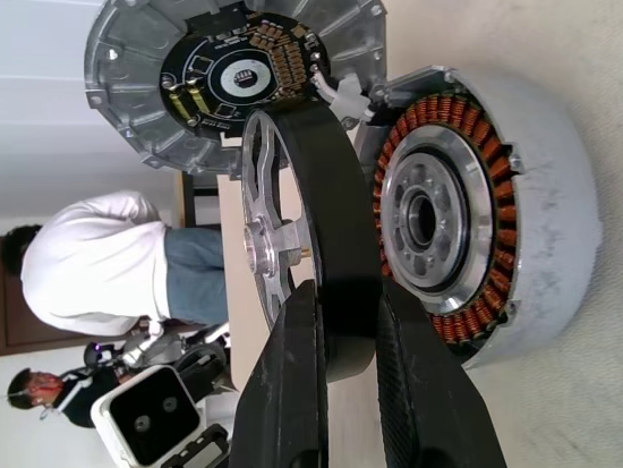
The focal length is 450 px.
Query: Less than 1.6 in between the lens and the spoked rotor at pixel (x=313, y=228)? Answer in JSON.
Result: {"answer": false}
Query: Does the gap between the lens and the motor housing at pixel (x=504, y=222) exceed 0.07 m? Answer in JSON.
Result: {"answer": true}
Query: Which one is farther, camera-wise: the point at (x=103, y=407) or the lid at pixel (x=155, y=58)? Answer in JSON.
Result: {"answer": "point at (x=103, y=407)"}
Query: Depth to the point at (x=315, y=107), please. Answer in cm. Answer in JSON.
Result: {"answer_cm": 10.0}
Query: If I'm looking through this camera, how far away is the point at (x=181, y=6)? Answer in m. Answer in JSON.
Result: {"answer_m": 0.103}
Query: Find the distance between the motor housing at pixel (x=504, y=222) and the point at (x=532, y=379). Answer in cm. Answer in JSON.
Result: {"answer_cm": 6.0}
